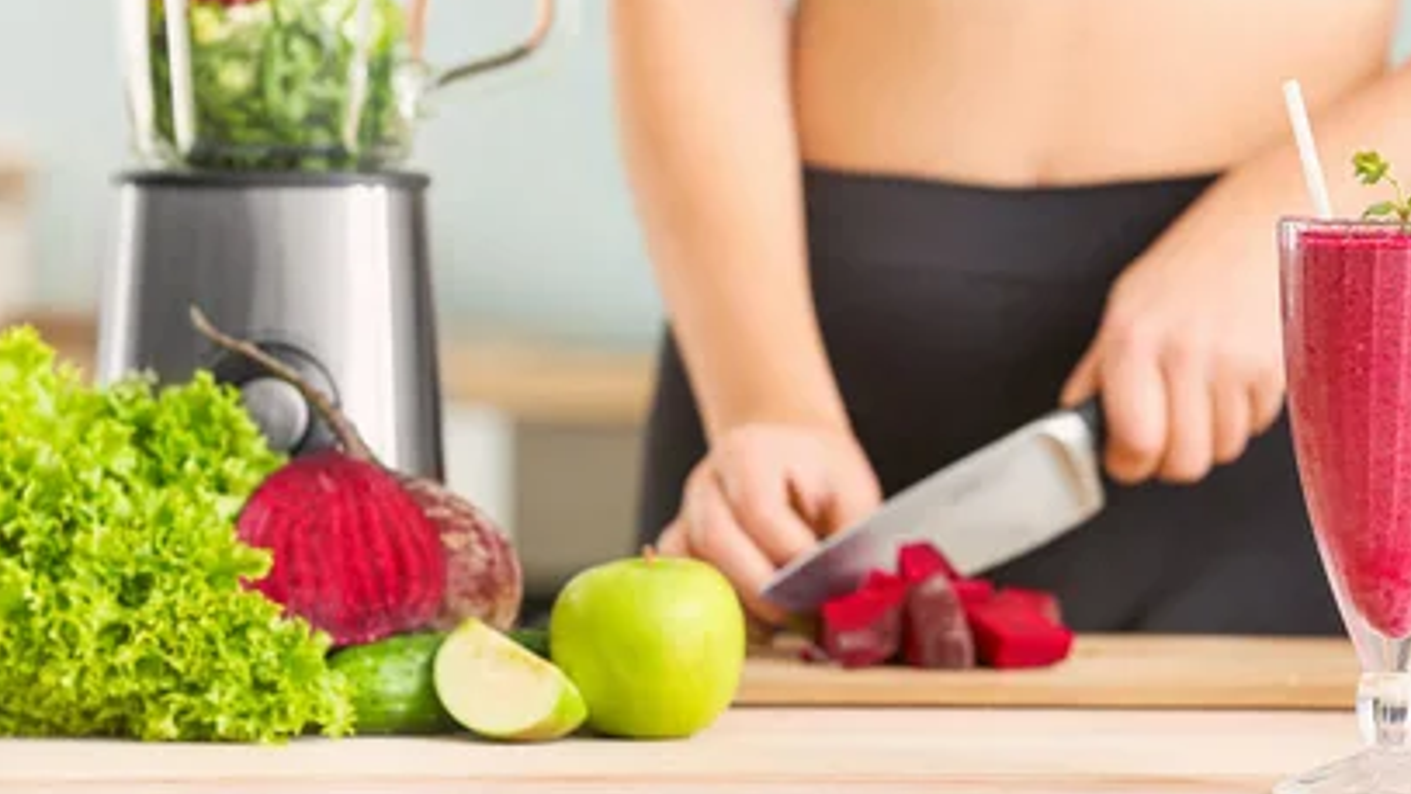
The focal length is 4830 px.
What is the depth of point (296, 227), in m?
1.920
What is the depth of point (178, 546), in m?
1.687
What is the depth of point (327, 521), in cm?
175.1
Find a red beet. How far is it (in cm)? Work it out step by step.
Pixel: (438, 507)
Endpoints: (195, 310), (514, 618)
Size in pixels = √((514 − 195)² + (618 − 310)²) = 443 px
Physical size ≈ 16.5 cm
Distance = focal length × physical size / size in pixels = 4830 × 16.5 / 443 = 179.9 cm
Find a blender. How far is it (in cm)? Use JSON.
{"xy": [292, 19], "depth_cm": 195.8}
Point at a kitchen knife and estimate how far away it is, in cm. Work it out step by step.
Pixel: (965, 511)
Endpoints: (764, 598), (1104, 435)
Size in pixels = √((1104 − 764)² + (598 − 435)²) = 377 px
Physical size ≈ 15.5 cm
Distance = focal length × physical size / size in pixels = 4830 × 15.5 / 377 = 198.6 cm
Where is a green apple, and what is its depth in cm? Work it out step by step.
Pixel: (650, 646)
Endpoints: (556, 601), (736, 688)
Size in pixels = √((736 − 556)² + (688 − 601)²) = 200 px
Physical size ≈ 7.1 cm
Distance = focal length × physical size / size in pixels = 4830 × 7.1 / 200 = 171.5 cm
